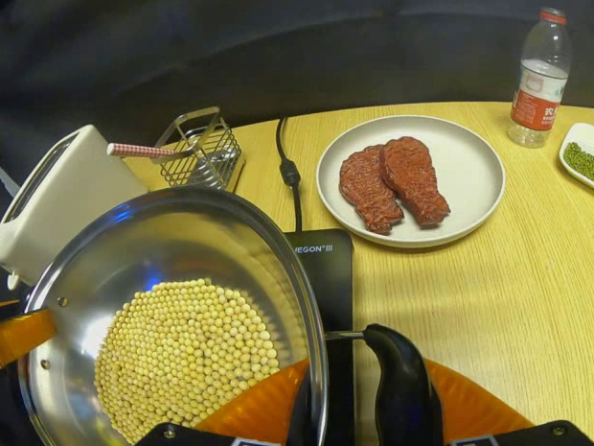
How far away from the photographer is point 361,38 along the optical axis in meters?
0.377

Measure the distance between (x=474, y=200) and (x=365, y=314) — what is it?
7.16 inches

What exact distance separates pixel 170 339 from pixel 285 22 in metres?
0.459

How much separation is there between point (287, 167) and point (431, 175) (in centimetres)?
16.7

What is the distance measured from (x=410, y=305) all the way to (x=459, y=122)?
33.0cm

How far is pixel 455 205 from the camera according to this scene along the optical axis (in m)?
0.298

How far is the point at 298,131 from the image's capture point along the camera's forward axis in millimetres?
474

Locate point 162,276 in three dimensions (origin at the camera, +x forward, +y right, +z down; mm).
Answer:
(253, -122, 51)

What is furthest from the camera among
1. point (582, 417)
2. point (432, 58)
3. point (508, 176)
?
point (432, 58)

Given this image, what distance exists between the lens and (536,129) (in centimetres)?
29.5

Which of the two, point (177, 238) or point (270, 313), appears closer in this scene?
point (270, 313)

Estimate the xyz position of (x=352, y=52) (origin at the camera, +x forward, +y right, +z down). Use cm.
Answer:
(40.0, 6.9, -29.8)

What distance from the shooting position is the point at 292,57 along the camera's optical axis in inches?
16.26

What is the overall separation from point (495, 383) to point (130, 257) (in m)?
0.334

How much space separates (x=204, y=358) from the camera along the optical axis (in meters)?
0.194

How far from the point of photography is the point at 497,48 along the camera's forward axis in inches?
13.07

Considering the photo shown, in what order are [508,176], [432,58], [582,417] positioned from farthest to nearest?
[432,58], [508,176], [582,417]

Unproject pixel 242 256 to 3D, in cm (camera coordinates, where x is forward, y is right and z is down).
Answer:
(20.8, -3.8, 2.5)

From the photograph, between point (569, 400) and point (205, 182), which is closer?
point (569, 400)

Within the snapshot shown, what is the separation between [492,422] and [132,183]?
1.522ft

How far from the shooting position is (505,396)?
6.51 inches

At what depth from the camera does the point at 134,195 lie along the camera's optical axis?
395 millimetres

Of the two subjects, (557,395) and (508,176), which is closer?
(557,395)
